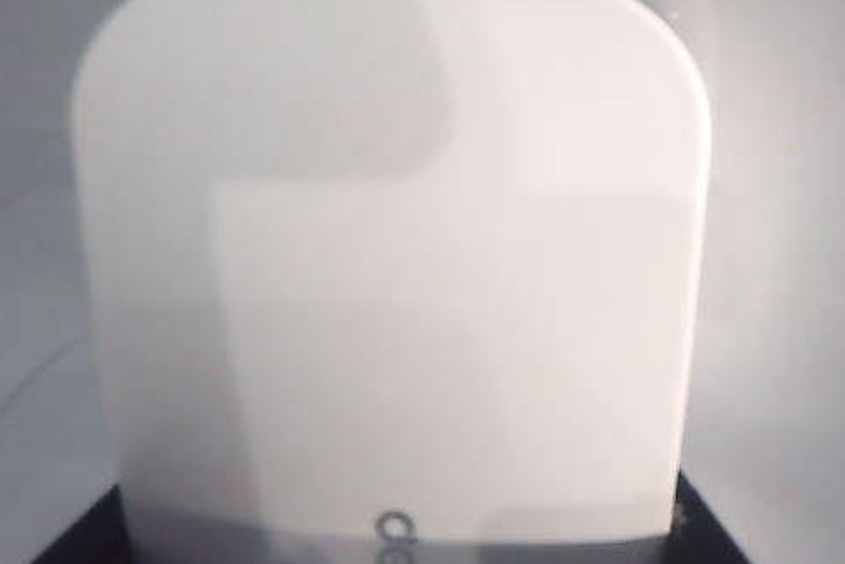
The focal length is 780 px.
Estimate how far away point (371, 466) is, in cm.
8.4
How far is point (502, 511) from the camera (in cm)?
8.6
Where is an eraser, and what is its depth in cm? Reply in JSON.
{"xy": [390, 269], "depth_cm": 8.0}
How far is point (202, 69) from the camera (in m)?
0.075
